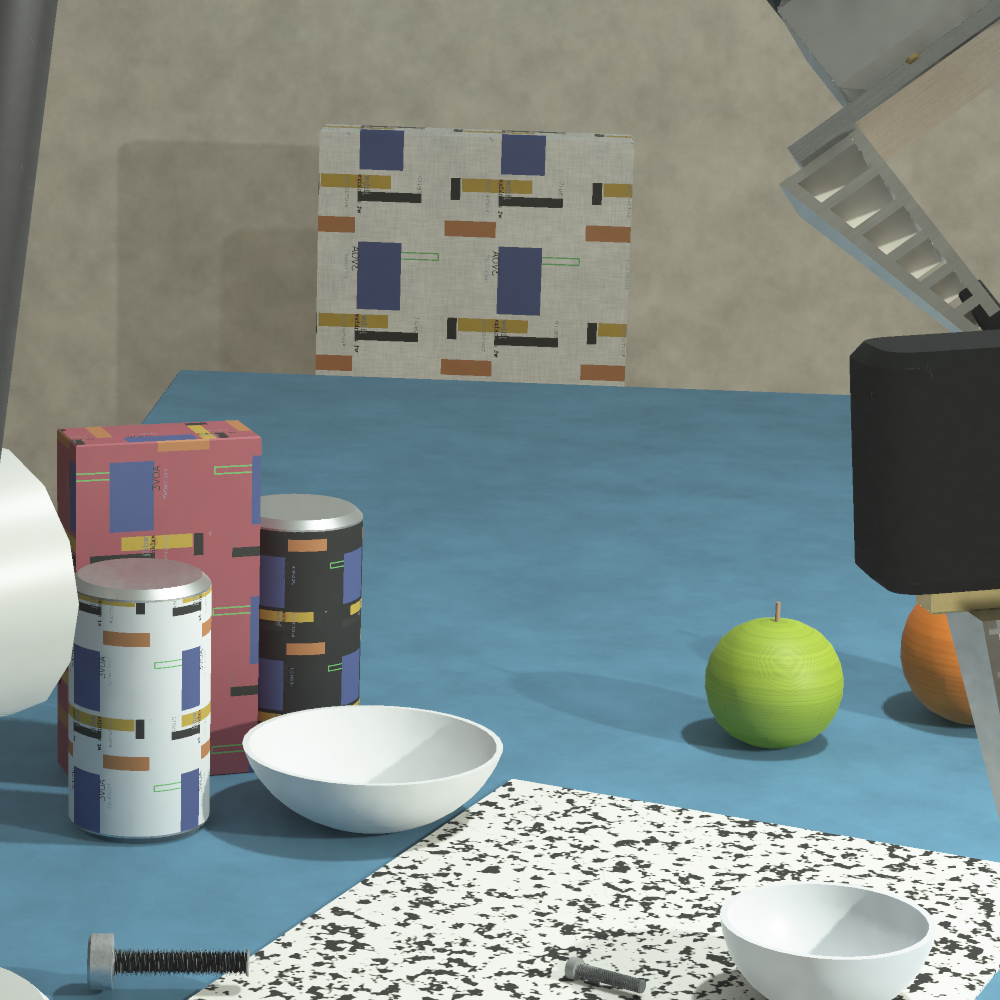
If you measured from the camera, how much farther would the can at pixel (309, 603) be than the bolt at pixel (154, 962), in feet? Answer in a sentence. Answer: The extra depth of the can at pixel (309, 603) over the bolt at pixel (154, 962) is 1 foot.
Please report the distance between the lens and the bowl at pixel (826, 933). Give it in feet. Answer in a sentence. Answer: The camera is separated from the bowl at pixel (826, 933) by 4 feet.
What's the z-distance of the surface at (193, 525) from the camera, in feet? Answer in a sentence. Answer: The depth of the surface at (193, 525) is 5 feet.
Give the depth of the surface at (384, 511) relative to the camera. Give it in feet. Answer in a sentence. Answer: Measured from the camera, the surface at (384, 511) is 7 feet away.
